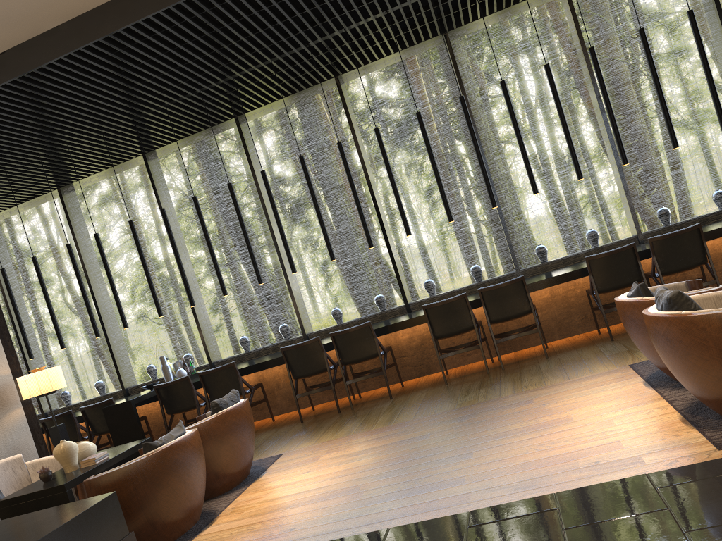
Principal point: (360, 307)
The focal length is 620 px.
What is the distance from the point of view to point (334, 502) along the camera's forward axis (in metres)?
3.69

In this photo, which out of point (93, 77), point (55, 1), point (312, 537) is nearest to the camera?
point (312, 537)

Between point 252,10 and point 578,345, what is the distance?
14.6 ft

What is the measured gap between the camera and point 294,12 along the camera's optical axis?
6.29 meters

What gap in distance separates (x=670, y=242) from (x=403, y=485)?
3.70m

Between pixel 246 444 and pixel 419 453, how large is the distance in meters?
1.42

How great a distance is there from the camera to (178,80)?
6810 millimetres

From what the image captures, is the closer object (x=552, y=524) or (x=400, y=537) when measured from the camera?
(x=552, y=524)

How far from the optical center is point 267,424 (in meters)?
7.18

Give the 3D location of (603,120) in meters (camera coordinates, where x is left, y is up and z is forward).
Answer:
(-2.93, 2.27, 7.56)

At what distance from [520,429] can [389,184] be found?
16.3 feet

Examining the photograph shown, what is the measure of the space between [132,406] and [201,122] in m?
3.91

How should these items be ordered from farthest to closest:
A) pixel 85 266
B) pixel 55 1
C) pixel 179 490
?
pixel 85 266, pixel 55 1, pixel 179 490

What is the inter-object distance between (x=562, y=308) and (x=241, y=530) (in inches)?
172

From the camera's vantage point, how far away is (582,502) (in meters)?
2.66

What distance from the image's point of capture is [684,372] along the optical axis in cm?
308

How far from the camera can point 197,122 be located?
8.49 m

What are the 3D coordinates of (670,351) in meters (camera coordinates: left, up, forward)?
(-1.54, -0.22, 3.09)

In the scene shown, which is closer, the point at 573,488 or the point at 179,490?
the point at 573,488

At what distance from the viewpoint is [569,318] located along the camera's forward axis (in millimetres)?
6717

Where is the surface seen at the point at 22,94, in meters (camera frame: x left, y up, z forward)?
(3.27, 2.06, 6.03)

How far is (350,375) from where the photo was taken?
732cm

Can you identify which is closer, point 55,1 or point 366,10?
point 55,1
